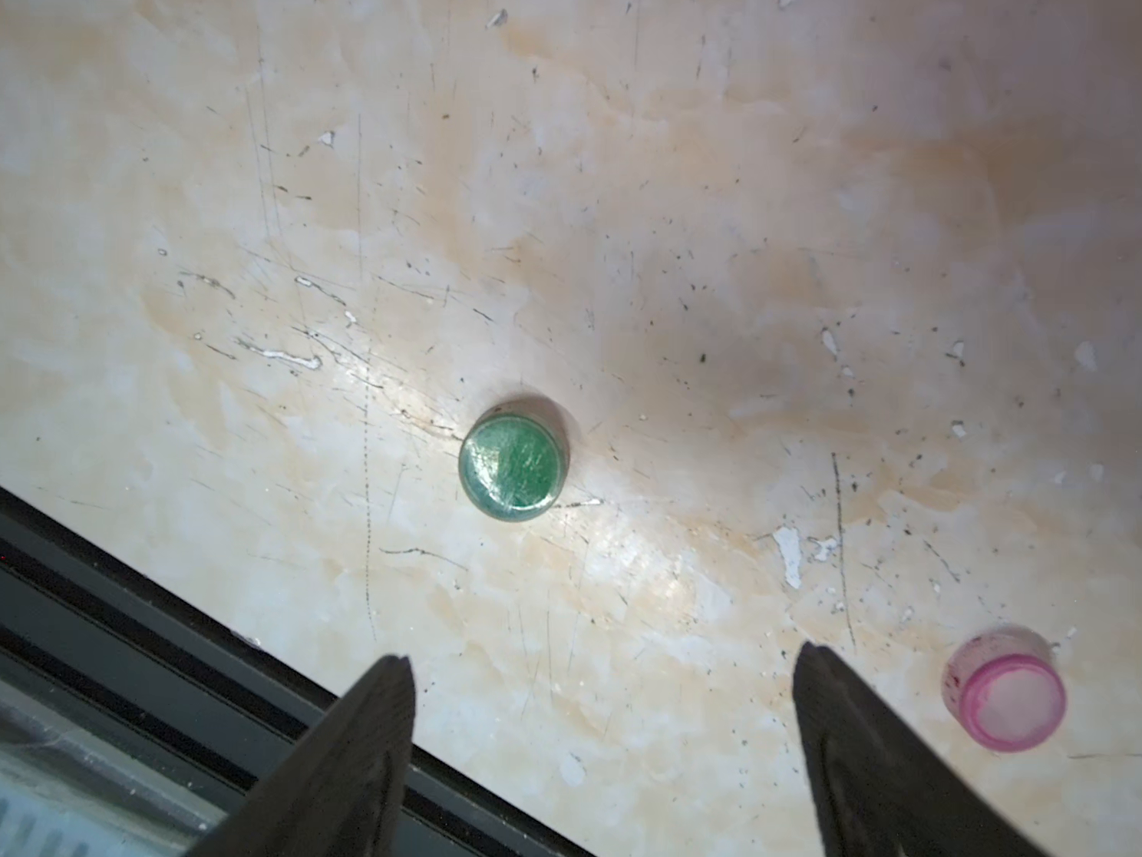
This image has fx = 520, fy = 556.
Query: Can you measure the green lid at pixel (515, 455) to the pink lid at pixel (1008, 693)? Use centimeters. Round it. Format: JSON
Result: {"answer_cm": 18}
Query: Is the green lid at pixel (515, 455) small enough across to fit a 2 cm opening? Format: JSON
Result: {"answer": false}
